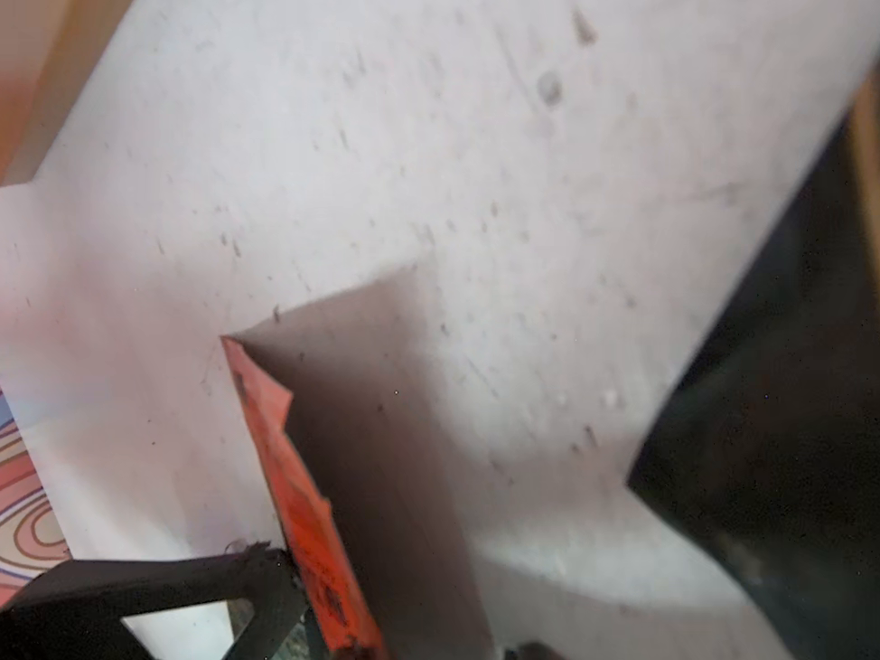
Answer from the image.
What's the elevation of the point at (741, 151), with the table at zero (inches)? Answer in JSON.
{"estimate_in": 0.0}
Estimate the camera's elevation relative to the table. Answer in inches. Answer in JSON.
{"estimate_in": 2.1}
